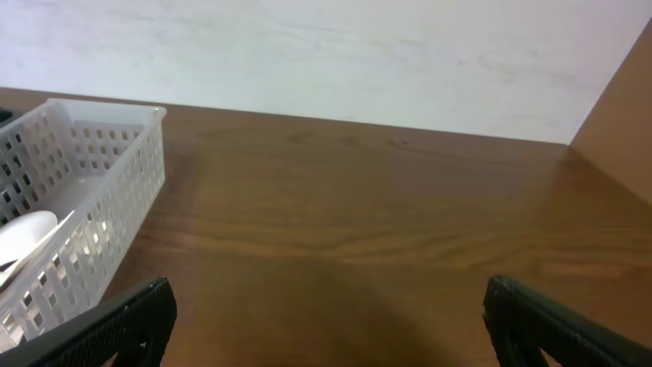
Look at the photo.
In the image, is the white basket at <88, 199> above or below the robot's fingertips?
above
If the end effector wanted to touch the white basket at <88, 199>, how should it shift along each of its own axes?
left: 0.165 m; down: 0.035 m; forward: 0.131 m
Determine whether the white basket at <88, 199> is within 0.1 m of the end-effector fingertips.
no
